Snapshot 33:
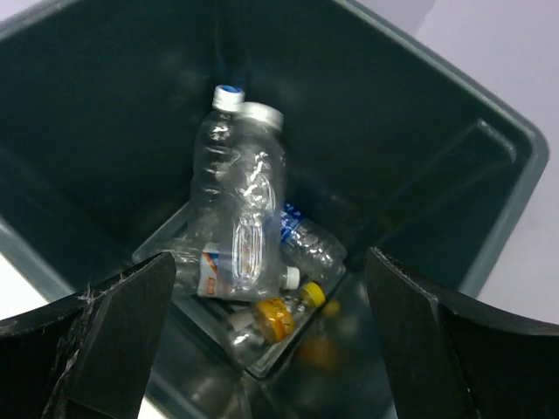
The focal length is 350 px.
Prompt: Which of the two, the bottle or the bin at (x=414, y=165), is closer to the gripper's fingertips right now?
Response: bin

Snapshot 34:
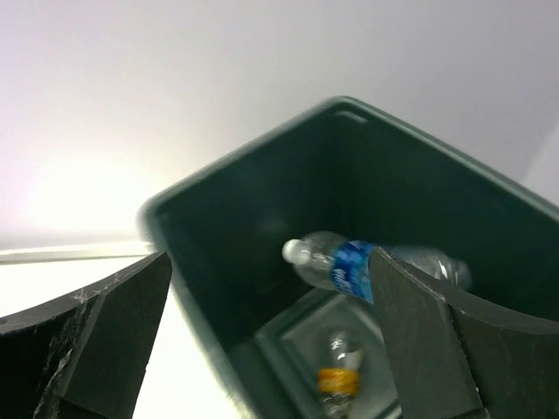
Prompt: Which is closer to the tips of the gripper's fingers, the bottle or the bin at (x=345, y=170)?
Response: bin

